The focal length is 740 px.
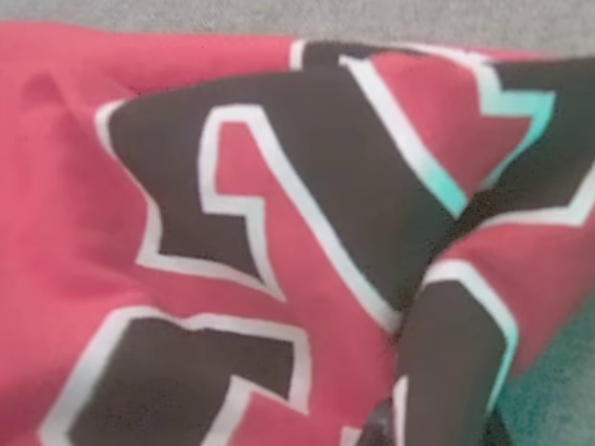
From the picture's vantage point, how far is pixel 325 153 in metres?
0.095

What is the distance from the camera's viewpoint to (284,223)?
0.097 metres

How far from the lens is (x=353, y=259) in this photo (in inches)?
3.64

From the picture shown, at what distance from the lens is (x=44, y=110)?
0.126m

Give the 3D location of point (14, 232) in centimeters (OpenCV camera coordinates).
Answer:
(-3.9, 0.2, 11.4)

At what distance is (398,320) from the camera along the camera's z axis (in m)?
0.091

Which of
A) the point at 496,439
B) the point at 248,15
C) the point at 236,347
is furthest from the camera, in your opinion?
the point at 248,15

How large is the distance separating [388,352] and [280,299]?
17 millimetres

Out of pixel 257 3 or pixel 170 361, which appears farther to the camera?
pixel 257 3

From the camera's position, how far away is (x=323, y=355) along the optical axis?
9.8 cm

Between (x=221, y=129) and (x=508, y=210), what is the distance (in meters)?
0.039

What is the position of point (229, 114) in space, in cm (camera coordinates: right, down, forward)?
(-0.8, -1.4, 10.3)

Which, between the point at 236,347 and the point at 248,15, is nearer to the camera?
the point at 236,347

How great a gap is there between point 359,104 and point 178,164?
1.09 inches

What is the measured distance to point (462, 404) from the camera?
7.6cm

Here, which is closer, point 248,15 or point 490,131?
point 490,131

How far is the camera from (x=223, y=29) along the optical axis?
0.187 meters

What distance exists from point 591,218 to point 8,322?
7.5cm

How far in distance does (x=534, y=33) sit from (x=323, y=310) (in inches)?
2.96

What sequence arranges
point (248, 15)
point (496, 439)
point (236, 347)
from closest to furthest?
point (496, 439) → point (236, 347) → point (248, 15)

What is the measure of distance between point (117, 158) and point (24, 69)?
32 mm

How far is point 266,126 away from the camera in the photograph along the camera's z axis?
0.100m

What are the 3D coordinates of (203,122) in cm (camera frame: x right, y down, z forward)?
(-1.2, -1.3, 10.5)
